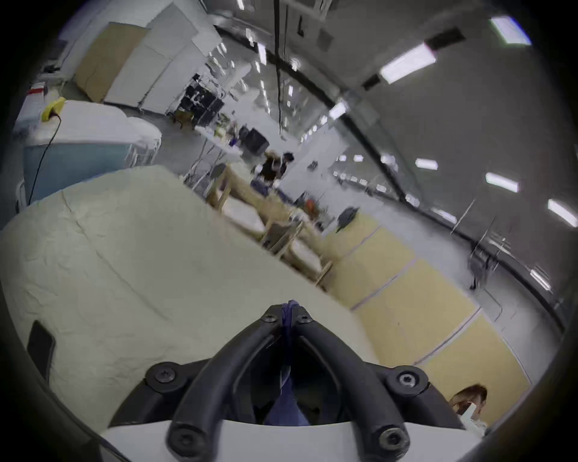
Measured from the camera, the surface at (258, 241) is 1.47 meters away.
The z-distance from the camera to the surface at (306, 177) is 6.65 meters.
In this image, the depth of the surface at (391, 339) is roughly 1.25 meters.
Looking through the camera, the surface at (180, 141) is about 2.72 meters away.
The actual distance between the surface at (391, 339) and the surface at (336, 112) is close to 6.03 meters.
